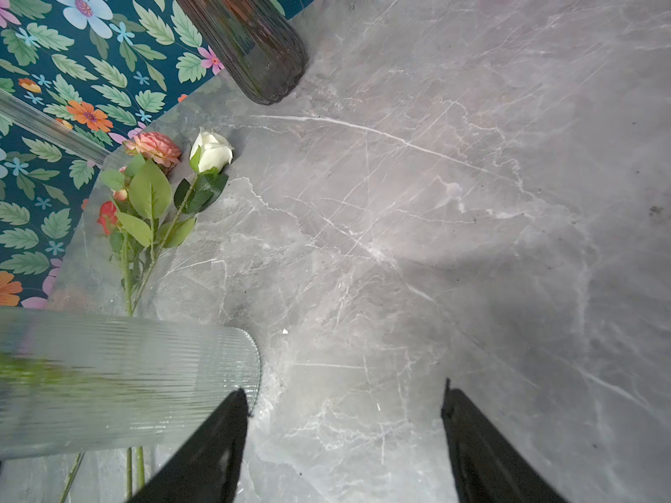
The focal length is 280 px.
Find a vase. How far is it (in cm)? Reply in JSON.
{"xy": [250, 35], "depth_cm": 32.3}
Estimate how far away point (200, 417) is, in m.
0.20
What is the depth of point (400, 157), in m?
0.25
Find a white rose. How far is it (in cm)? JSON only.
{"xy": [217, 149], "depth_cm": 36.6}
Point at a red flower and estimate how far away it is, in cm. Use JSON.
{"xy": [107, 217], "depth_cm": 44.4}
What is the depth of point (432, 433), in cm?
16.5
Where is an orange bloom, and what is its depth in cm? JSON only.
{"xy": [82, 110], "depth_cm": 66.1}
